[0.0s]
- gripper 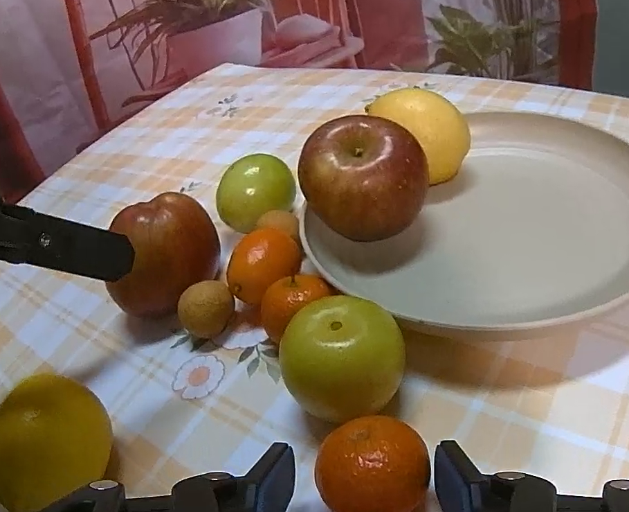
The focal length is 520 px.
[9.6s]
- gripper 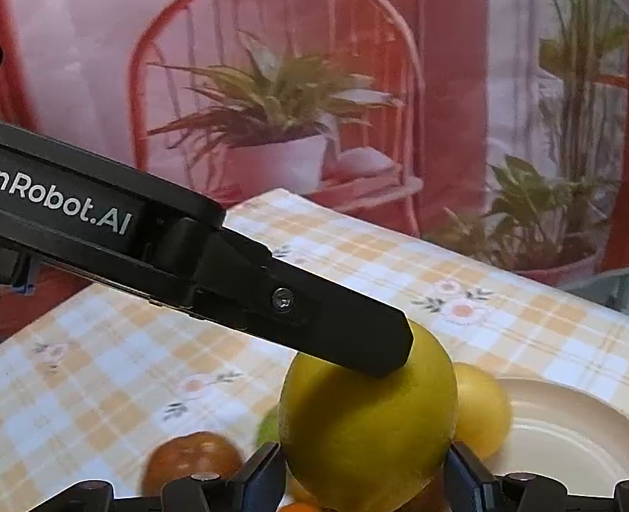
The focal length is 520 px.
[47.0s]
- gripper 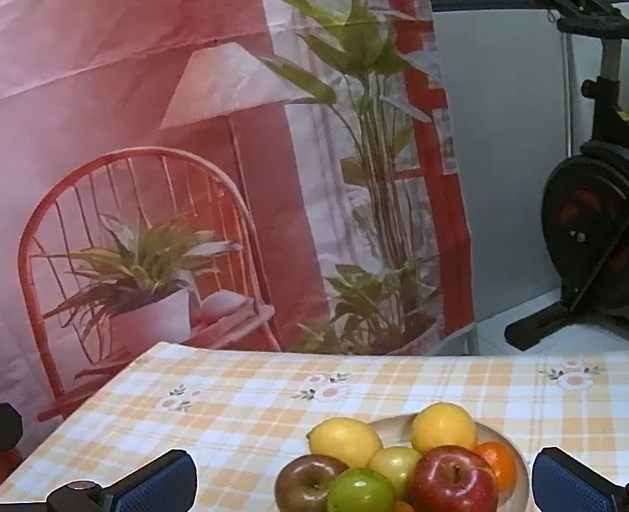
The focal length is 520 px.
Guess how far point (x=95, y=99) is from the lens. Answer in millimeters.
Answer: Roughly 720mm.
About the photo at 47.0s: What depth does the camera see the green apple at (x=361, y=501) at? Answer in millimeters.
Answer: The green apple at (x=361, y=501) sits about 297mm away.
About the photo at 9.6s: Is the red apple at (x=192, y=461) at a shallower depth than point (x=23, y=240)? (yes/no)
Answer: No
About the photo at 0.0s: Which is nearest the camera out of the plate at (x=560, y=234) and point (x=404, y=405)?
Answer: Point (x=404, y=405) is the nearer one.
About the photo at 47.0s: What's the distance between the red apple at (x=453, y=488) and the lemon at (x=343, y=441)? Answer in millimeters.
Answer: Around 106mm.
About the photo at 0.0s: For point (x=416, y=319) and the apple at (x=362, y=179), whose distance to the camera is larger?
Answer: It's the apple at (x=362, y=179).
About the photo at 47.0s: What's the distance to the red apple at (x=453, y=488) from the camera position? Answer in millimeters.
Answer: 307mm.
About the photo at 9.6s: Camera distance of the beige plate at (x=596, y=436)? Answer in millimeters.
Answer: 269mm.
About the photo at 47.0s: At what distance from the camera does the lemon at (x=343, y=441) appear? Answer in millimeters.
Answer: The lemon at (x=343, y=441) sits about 388mm away.
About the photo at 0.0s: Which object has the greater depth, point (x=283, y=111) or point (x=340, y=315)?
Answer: Point (x=283, y=111), by depth.
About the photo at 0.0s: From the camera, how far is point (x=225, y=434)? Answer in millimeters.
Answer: I'd say 206mm.
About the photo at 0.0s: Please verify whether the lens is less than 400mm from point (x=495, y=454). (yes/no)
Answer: Yes
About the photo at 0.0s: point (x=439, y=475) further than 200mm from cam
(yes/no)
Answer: No
